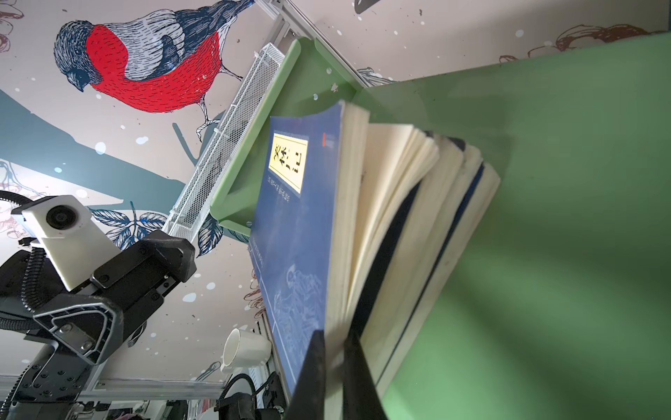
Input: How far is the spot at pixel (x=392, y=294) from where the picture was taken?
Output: 3.8 inches
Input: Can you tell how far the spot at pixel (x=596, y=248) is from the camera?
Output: 3.3 inches
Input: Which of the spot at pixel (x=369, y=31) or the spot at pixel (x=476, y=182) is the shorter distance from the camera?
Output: The spot at pixel (x=476, y=182)
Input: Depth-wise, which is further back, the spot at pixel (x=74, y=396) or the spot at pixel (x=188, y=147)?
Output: The spot at pixel (x=188, y=147)
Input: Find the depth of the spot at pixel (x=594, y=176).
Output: 3.6 inches
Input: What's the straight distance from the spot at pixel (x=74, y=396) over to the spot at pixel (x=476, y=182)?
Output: 18.8 inches
